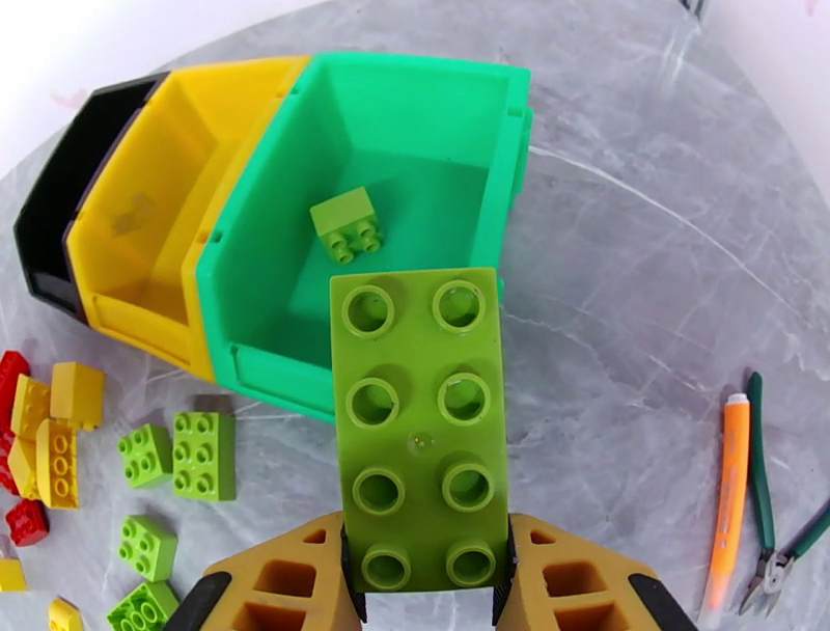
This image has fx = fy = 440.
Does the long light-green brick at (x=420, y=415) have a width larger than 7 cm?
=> no
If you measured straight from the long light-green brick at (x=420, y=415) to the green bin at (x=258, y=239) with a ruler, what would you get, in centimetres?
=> approx. 15.0 cm
